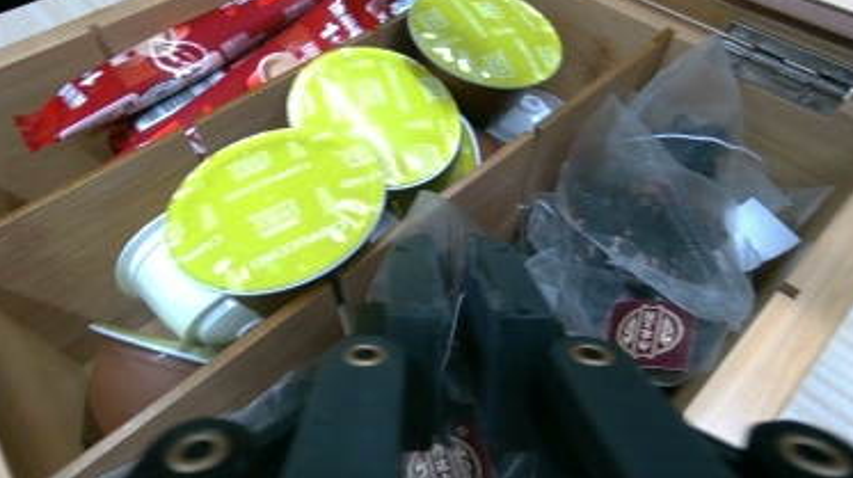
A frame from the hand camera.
1. Which side of the image centre has room free of the cup, right or left? Answer in JSON.
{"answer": "right"}
2. In a y-up frame laid over the photo, is the y component of the offset vector from the lid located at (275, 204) toward the cup positive or negative? Answer in JSON.
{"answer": "negative"}
